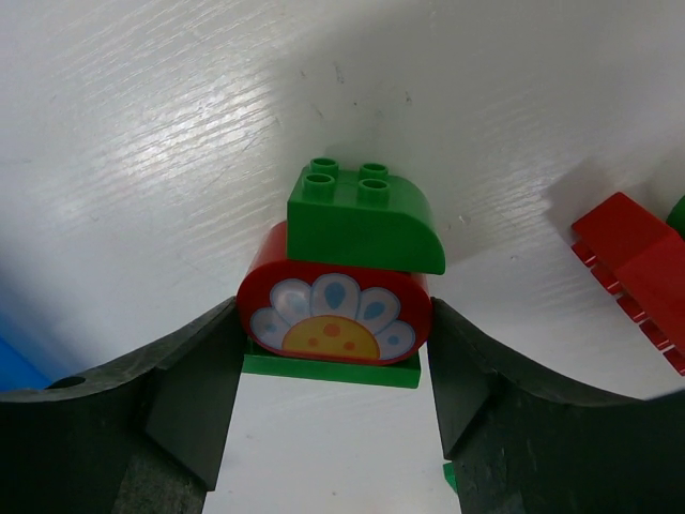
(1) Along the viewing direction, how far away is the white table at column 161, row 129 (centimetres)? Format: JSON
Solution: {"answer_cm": 14.1}
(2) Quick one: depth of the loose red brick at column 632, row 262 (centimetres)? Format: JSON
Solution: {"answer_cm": 12.2}
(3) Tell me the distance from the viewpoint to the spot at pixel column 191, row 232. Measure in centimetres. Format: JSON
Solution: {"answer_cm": 16.0}
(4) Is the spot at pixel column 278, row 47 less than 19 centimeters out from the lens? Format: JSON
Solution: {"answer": true}
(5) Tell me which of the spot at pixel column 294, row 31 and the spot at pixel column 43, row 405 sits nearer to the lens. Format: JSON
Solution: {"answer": "spot at pixel column 43, row 405"}
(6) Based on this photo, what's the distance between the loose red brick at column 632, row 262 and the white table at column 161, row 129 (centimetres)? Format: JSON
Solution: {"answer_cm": 15.4}
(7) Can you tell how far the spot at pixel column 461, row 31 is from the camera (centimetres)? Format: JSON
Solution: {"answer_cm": 12.3}
